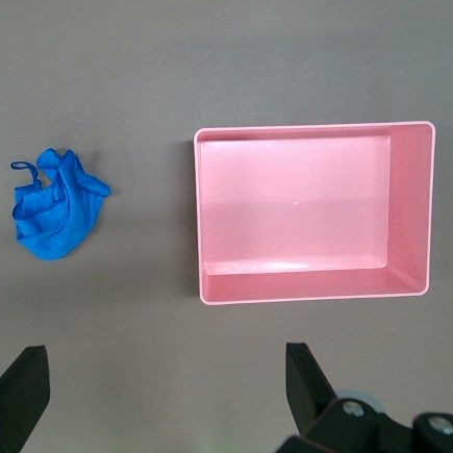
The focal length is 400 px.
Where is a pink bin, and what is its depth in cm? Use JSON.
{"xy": [312, 210], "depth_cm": 63.7}
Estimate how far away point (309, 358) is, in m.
0.14
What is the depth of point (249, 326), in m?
0.66
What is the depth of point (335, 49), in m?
0.61
